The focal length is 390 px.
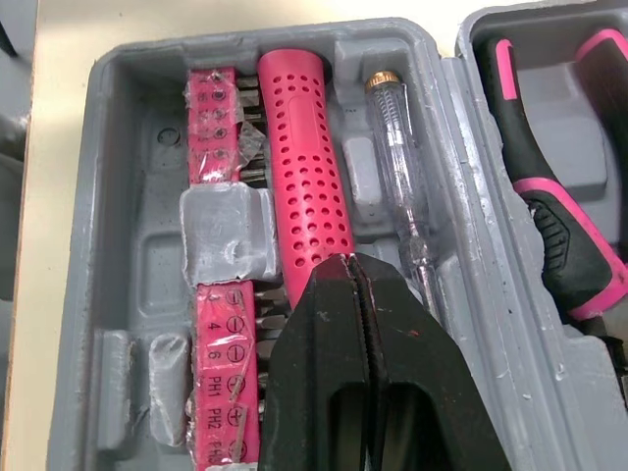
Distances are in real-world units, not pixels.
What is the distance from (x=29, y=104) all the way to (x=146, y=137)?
57 millimetres

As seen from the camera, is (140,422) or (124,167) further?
(124,167)

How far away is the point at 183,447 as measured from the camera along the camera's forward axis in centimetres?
10.2

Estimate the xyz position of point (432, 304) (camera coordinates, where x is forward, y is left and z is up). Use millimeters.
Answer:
(109, -33, -19)

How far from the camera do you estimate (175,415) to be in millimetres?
103

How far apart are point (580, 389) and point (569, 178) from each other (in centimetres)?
6.5

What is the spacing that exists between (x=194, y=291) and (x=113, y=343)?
0.090ft

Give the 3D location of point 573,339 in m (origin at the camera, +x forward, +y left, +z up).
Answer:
(0.105, -0.071, -0.028)

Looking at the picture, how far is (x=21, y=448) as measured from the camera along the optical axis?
4.39 inches

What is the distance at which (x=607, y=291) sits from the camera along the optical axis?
0.342 ft

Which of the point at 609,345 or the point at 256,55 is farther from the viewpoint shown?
the point at 256,55

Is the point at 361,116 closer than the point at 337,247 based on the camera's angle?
No

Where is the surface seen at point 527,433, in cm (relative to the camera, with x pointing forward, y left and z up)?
(9.6, -5.3, -5.0)

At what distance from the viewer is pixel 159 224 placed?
0.127 meters

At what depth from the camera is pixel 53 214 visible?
5.32 inches

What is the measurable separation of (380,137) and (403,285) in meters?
0.071

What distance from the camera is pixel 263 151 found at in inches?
5.10

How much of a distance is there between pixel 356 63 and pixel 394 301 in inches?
3.90

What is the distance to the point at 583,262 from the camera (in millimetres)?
108

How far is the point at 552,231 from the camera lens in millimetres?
112
